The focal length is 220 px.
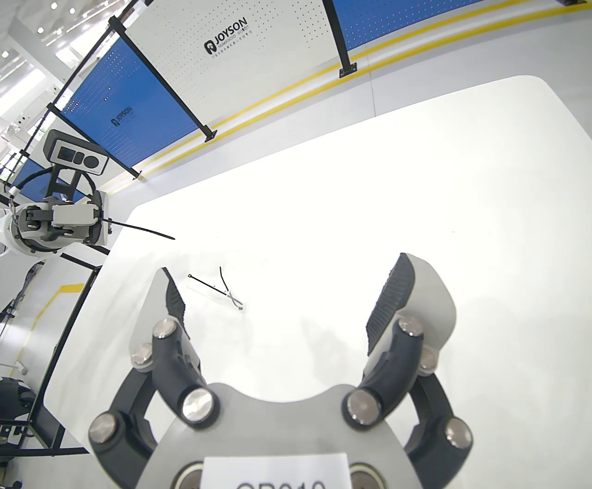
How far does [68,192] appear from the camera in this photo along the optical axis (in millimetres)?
298

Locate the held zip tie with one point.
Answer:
(139, 229)

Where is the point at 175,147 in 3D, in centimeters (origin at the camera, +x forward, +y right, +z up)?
(228.6, -119.4, 96.3)

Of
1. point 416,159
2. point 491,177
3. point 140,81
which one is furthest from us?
point 140,81

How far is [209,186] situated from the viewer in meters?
0.535

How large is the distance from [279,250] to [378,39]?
189.1 cm

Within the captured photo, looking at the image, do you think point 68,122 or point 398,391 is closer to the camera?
point 398,391

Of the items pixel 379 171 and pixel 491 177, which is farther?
pixel 379 171

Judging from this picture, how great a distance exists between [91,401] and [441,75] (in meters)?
1.879

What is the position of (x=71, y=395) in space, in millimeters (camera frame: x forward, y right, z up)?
(407, -431, -305)

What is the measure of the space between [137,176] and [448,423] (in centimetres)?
310.9

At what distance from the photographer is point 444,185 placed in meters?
0.262

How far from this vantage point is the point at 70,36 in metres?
2.268

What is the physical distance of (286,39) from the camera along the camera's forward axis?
4.633 ft

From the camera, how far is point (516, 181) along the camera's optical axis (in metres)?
0.222

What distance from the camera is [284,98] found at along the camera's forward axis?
1.710 metres

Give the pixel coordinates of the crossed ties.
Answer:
[226, 293]

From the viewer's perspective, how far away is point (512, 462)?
132mm

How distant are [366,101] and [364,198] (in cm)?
131.6
